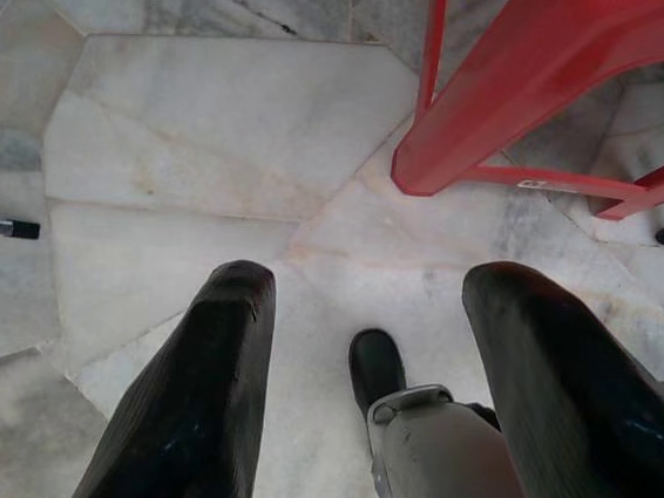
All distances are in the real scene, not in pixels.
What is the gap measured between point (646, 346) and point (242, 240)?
578 millimetres

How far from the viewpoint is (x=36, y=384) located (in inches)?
25.45

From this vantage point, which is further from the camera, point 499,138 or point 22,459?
point 22,459

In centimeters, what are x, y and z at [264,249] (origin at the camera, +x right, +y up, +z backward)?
(-9.1, 0.0, -65.8)

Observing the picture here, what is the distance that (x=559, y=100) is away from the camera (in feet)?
1.072

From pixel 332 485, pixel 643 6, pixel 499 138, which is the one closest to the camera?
pixel 643 6

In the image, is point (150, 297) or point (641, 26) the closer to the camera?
point (641, 26)

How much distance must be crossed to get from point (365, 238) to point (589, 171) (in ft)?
1.078

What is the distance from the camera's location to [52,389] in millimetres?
646

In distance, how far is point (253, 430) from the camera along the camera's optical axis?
79 mm

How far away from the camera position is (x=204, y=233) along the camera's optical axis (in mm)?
660

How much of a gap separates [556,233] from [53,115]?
71.9 cm

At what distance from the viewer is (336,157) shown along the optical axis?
2.178ft

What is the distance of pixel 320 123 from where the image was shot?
0.667m

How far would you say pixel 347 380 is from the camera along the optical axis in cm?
64.4

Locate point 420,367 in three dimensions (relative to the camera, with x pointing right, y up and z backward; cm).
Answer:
(12.1, -16.1, -64.6)

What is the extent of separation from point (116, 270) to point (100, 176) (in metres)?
0.132

